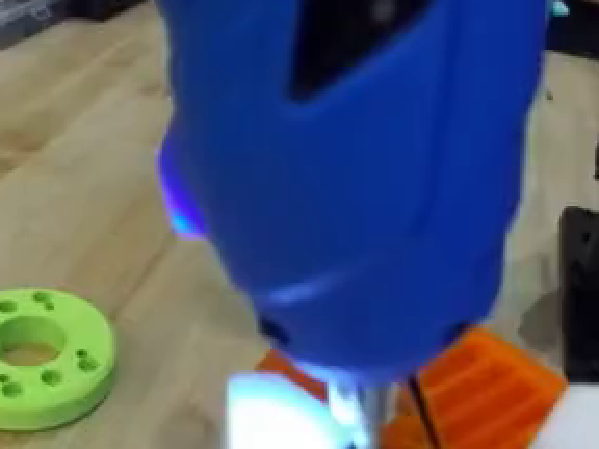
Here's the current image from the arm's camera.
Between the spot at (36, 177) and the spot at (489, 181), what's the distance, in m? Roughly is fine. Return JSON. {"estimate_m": 0.47}
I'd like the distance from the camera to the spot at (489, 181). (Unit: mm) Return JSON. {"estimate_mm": 92}
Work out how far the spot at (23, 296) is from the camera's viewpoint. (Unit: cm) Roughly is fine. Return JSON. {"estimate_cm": 38}
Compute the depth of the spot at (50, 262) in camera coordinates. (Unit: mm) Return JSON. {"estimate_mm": 441}
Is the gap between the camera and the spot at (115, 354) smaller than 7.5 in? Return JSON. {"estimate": false}
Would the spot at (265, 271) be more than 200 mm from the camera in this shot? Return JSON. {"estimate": false}
